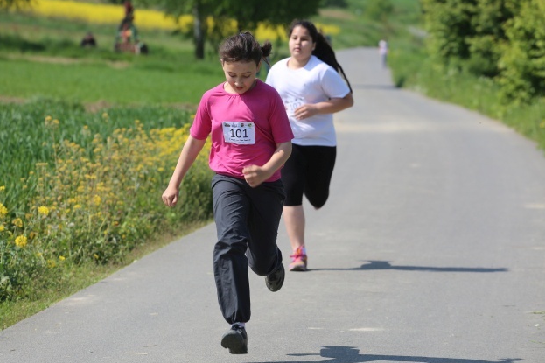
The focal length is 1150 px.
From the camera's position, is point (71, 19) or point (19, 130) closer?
point (19, 130)

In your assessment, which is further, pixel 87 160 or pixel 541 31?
pixel 541 31

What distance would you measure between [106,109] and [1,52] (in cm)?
3321

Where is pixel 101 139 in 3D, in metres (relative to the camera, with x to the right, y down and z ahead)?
(-1.93, -0.47, 12.95)

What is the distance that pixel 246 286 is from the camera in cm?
602

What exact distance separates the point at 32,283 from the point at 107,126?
8.00 metres

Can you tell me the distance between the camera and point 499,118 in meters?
26.6

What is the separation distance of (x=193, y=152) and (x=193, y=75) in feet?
132

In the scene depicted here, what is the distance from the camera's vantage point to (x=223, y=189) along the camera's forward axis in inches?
245

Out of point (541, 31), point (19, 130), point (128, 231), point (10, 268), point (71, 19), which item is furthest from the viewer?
point (71, 19)

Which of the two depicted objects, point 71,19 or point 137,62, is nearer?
point 137,62

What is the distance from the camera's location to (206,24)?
60498 mm

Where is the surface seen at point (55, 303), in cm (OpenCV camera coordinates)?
(-142, 80, 753)

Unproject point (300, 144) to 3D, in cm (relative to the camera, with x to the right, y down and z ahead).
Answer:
(22, -28, 885)

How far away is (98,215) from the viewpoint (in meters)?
9.67

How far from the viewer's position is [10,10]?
255 ft

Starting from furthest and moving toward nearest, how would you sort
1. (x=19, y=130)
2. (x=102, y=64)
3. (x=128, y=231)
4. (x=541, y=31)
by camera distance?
(x=102, y=64) > (x=541, y=31) > (x=19, y=130) > (x=128, y=231)

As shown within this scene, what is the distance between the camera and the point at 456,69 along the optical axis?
39.6 metres

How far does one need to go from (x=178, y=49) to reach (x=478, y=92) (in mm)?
41578

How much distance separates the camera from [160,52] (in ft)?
218

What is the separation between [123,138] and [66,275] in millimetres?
3521

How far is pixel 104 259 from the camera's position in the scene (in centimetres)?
948

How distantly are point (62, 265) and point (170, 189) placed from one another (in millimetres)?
2875
